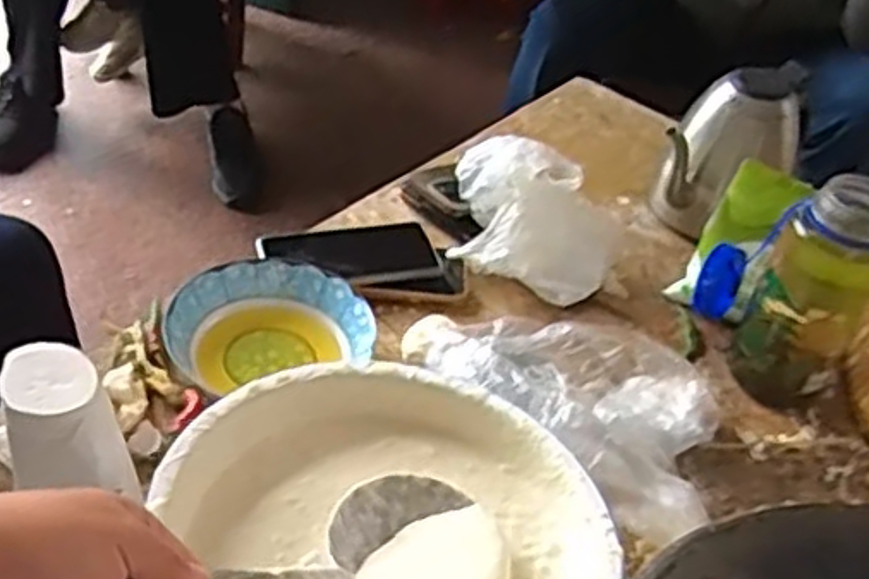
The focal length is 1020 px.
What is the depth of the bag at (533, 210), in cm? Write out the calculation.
Edges: (455, 171), (619, 241)
True span ≈ 17.1 cm
Span in the image = √((619 - 455)² + (241 - 171)²) = 178 px
Depth = focal length × true span / span in the image = 1020 × 17.1 / 178 = 98.0 cm
